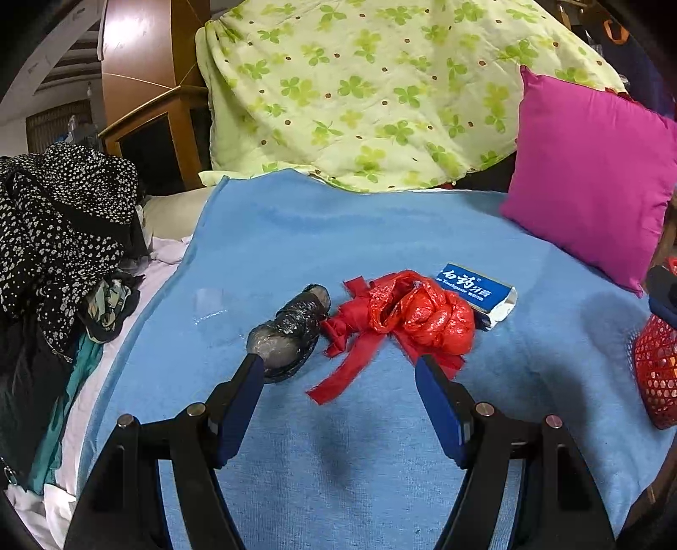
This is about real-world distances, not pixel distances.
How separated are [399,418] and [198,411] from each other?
177 mm

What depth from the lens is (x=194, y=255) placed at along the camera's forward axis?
0.47 metres

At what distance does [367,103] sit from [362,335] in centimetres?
83.7

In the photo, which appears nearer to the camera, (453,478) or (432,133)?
(453,478)

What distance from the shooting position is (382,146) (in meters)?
0.74

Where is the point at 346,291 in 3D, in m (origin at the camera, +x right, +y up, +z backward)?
(0.011, -0.001, -0.339)

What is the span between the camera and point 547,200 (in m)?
0.35

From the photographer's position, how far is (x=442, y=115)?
69.4 centimetres

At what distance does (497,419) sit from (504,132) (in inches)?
32.05

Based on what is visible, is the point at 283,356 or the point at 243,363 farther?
the point at 283,356

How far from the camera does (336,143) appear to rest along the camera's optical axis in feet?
2.35

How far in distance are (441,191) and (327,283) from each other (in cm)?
50.4

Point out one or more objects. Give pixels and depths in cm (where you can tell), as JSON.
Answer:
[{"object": "magenta pillow", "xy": [593, 178]}, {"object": "green clover quilt", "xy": [372, 89], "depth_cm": 70.2}, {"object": "blue blanket", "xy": [381, 229], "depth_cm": 46.4}, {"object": "blue toothpaste box", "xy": [480, 292], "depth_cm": 24.6}, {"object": "crumpled red plastic bag", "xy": [417, 315], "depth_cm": 23.6}]

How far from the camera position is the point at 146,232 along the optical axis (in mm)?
537

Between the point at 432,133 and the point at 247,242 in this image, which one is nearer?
the point at 247,242

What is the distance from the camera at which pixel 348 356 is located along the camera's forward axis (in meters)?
0.25

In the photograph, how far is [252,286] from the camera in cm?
36.8

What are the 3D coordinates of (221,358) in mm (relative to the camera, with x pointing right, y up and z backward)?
(-132, -77, -267)
